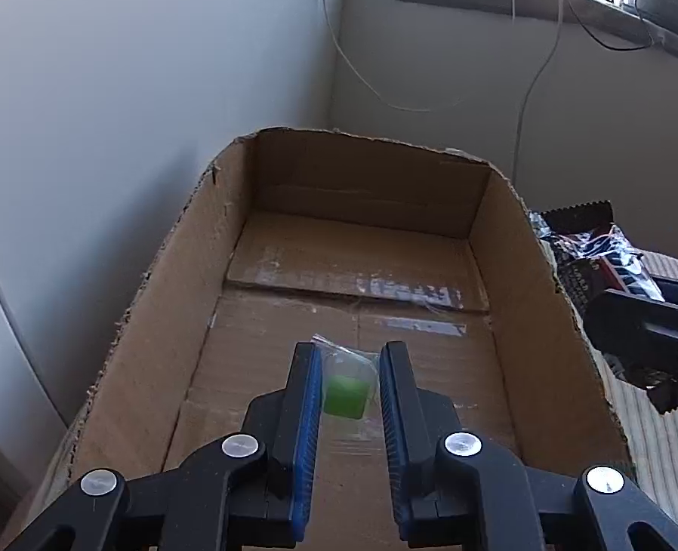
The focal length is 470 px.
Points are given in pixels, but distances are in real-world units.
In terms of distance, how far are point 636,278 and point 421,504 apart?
0.103 meters

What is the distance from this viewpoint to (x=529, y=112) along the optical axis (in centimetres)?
61.5

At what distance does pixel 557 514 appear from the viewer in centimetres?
6.5

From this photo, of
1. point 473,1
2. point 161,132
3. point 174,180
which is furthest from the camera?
point 473,1

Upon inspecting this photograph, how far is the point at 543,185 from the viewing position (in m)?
0.677

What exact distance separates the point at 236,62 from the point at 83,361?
22.6 cm

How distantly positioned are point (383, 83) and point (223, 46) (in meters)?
0.418

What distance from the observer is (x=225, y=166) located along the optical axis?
0.823ft

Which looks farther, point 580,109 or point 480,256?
point 580,109

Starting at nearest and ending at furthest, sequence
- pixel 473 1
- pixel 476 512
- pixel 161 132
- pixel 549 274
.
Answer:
pixel 476 512 < pixel 549 274 < pixel 161 132 < pixel 473 1

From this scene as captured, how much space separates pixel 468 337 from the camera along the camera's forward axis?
24.7cm

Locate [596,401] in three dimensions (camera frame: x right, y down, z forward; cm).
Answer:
(9.5, 4.9, 15.0)

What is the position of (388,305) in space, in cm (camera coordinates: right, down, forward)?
(2.7, 1.7, 25.8)

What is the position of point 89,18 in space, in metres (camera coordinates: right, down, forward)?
(-0.098, -0.097, 0.141)

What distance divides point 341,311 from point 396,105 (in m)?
0.499

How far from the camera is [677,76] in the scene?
519 millimetres

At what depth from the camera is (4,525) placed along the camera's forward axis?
5.41 inches

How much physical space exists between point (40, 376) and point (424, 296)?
206 millimetres

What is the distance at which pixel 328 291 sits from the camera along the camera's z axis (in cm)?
25.8

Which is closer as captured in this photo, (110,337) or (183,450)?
(183,450)

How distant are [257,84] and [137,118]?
17.9 centimetres

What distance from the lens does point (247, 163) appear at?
0.281 metres

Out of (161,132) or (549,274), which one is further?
(161,132)
